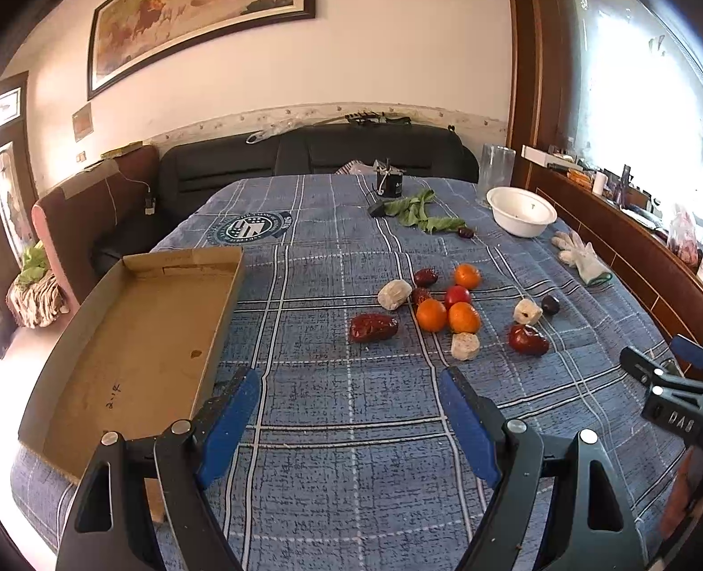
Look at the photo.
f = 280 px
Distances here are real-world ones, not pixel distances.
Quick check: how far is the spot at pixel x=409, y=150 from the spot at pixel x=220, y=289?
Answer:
It comes to 1297 millimeters.
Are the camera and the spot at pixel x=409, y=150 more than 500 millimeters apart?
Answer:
Yep.
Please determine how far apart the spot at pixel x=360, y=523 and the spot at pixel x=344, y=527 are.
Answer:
About 11 millimeters apart.
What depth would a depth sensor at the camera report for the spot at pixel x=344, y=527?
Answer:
It's about 123 millimeters away.
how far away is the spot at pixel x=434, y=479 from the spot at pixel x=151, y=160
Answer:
roughly 2043 millimeters
